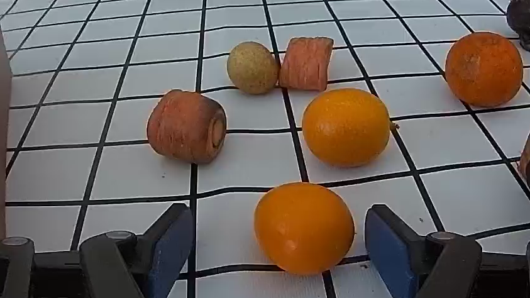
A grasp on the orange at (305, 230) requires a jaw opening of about 3.2cm.
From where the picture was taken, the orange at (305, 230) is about 14.2cm away.
